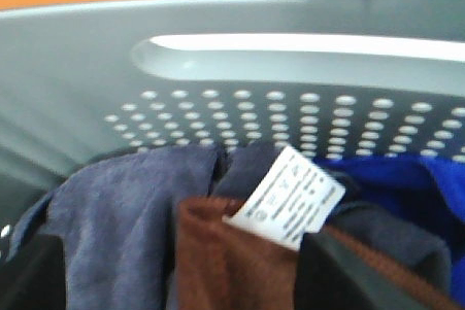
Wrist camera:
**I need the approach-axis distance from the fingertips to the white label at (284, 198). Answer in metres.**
0.049 m.

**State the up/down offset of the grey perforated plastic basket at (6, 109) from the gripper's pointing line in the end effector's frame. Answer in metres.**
Up 0.023 m.

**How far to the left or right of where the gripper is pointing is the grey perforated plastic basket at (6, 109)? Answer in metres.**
Left 0.054 m.

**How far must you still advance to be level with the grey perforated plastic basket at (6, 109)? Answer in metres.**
0.055 m.

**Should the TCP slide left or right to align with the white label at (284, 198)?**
Right.

